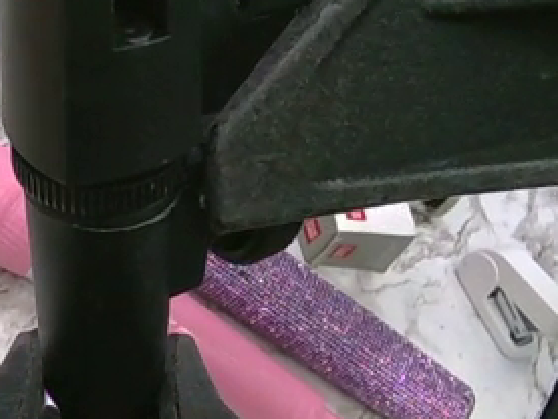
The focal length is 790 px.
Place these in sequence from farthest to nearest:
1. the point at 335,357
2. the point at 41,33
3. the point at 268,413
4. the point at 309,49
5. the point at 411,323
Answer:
the point at 411,323 > the point at 335,357 > the point at 268,413 > the point at 309,49 > the point at 41,33

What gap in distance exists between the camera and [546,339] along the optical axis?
0.507 m

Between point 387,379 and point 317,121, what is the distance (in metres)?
0.300

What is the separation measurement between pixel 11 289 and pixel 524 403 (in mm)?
297

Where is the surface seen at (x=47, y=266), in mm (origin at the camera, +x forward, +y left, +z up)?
(93, 28, -7)

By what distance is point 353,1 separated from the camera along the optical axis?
0.096 m

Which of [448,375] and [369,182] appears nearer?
[369,182]

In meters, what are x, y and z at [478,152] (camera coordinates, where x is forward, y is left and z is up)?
(0.110, -0.026, 0.007)

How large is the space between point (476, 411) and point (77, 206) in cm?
39.6

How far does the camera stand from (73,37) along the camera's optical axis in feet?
0.236

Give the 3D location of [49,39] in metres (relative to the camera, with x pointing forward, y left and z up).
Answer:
(0.073, 0.022, 0.016)

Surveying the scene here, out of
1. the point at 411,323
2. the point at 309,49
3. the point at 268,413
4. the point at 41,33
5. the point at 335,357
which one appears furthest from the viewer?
the point at 411,323

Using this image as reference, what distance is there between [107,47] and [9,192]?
25.2 centimetres

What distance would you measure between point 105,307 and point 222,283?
0.269 metres

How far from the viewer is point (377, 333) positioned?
0.384m

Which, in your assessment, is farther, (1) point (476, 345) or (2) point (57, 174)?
(1) point (476, 345)

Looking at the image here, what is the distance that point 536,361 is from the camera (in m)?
0.491

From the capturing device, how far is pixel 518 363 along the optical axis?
48.2 centimetres

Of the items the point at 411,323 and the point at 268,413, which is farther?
the point at 411,323

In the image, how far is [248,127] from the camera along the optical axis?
0.309 ft

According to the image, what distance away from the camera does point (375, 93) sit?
0.332 feet

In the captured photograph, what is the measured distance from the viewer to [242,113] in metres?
0.094

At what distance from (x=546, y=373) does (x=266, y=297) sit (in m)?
0.211
